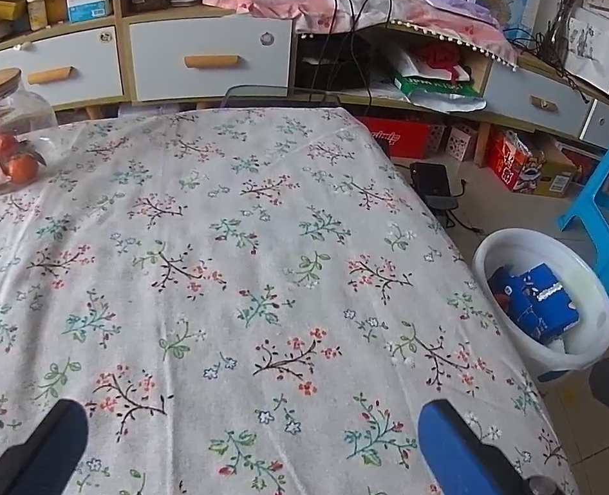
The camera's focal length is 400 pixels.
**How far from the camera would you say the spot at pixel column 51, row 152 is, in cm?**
42.0

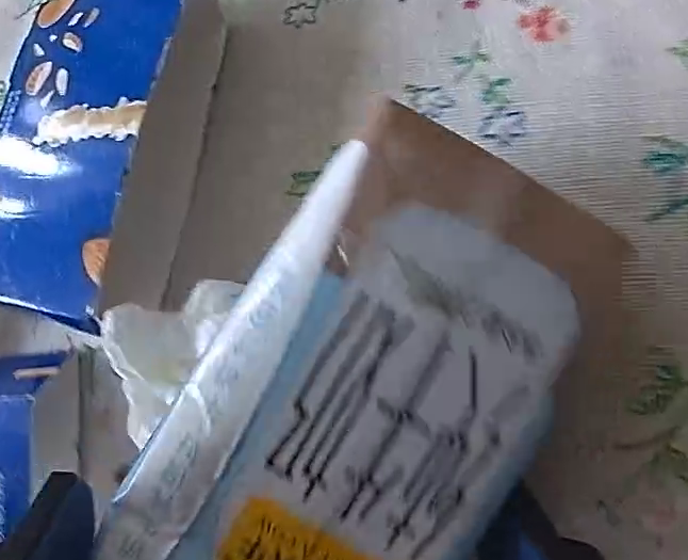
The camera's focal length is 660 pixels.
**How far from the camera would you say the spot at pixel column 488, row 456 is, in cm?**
9.5

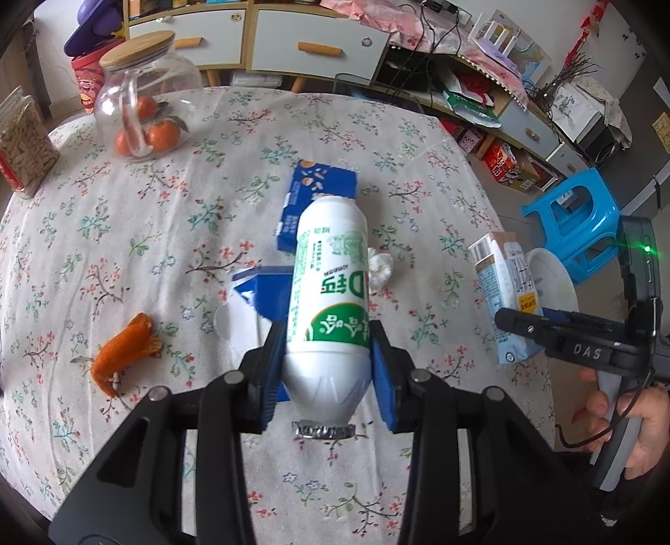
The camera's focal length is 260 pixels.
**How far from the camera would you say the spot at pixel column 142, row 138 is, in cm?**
16.2

